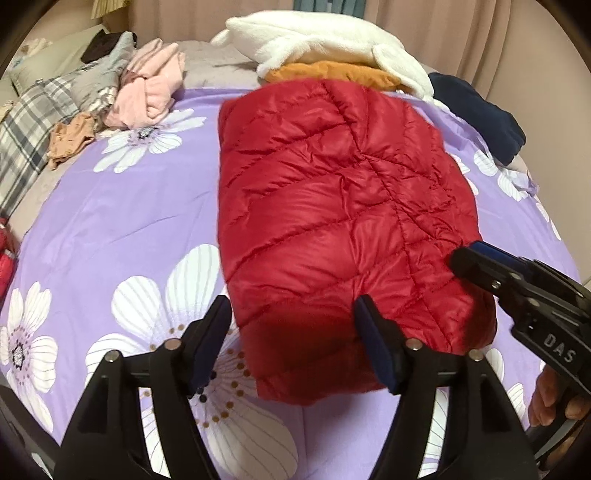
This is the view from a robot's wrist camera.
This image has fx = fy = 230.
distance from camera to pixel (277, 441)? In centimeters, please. 13.2
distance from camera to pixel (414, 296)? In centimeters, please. 11.7
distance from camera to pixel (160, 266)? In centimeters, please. 21.5
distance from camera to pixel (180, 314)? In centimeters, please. 18.9
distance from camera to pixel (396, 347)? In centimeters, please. 7.3
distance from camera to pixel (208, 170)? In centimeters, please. 31.0
